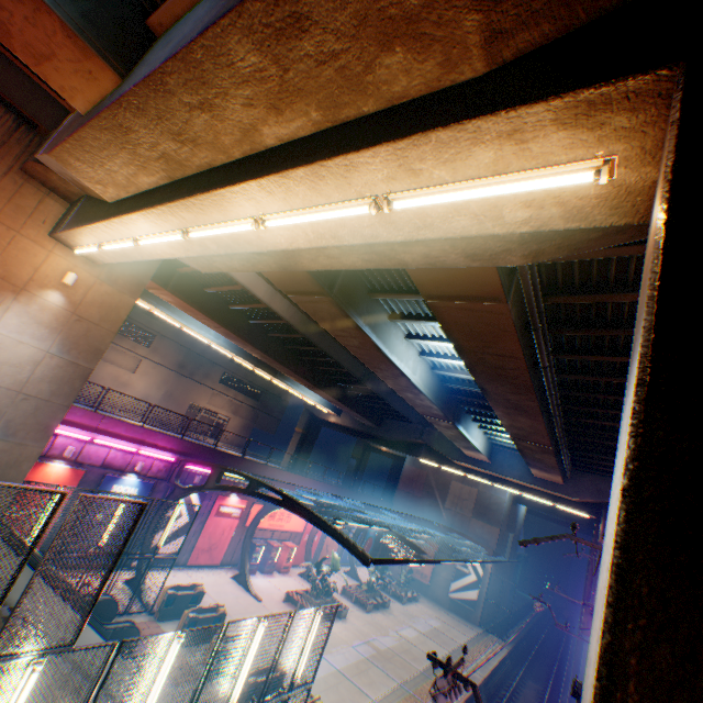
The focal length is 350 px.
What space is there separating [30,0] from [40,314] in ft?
30.1

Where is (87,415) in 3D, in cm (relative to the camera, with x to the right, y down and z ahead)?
(-1252, 304, 1666)

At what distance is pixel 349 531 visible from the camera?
1409 inches

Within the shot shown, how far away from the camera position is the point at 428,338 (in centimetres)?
1503

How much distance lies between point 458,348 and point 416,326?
3524 mm

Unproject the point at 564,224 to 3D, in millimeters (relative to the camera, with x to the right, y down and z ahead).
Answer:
(2329, -1390, 3852)

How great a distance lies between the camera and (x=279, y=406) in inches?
2131

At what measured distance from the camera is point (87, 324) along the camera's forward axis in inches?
499

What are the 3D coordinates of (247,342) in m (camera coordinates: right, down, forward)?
(-6.63, -0.60, 22.44)

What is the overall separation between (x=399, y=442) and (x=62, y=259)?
1237 inches

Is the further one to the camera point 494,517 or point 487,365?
point 494,517

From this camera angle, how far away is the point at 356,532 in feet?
114

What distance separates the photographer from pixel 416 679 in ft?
64.3

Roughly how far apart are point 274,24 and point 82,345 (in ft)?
42.7

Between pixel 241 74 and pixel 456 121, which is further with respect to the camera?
pixel 241 74

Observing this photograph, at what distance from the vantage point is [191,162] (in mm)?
6266

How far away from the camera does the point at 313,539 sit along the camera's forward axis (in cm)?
2912

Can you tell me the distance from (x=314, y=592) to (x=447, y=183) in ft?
84.8

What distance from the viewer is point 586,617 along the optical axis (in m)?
19.8

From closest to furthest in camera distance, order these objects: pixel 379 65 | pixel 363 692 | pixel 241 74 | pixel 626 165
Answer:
pixel 626 165 → pixel 379 65 → pixel 241 74 → pixel 363 692

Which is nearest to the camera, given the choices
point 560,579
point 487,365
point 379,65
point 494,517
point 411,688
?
point 379,65

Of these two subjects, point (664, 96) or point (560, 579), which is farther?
point (560, 579)

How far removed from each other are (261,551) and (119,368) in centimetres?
2402
